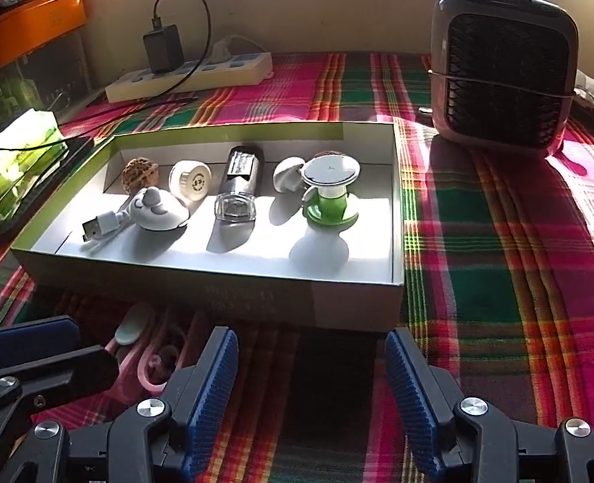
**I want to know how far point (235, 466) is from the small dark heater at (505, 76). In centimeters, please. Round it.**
About 29 cm.

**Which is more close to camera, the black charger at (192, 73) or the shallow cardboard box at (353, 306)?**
That would be the shallow cardboard box.

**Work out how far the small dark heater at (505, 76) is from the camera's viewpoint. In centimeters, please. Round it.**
Roughly 22 cm.

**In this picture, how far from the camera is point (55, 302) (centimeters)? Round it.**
Close to 20 cm.

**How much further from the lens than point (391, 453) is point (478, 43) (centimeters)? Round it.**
Roughly 9 cm farther from the camera.

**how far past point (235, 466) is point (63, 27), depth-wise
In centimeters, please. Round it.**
31 cm more distance.

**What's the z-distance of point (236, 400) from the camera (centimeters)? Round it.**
15 cm from the camera.

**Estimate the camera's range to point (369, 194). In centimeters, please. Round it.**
24 cm, roughly.

